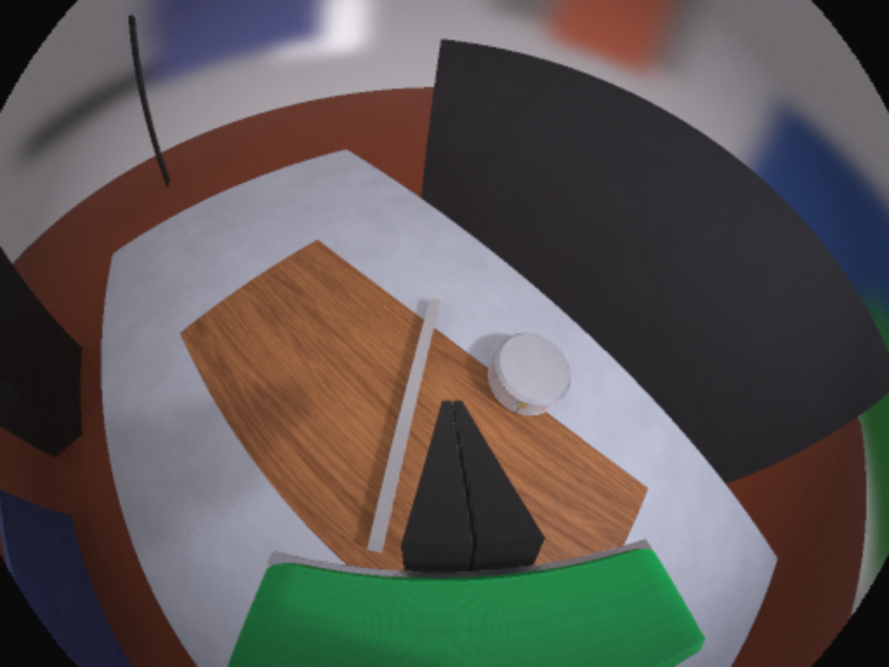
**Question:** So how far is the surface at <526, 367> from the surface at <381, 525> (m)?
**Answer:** 0.198 metres

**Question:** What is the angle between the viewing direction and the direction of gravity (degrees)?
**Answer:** 36°

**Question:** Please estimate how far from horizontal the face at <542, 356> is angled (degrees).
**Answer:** 0°

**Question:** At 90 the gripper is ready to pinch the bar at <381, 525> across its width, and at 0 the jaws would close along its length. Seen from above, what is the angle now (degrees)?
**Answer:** 80°

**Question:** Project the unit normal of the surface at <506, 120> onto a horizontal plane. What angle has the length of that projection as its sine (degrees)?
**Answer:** 90°

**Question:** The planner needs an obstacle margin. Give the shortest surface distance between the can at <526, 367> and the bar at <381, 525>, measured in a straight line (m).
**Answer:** 0.066 metres

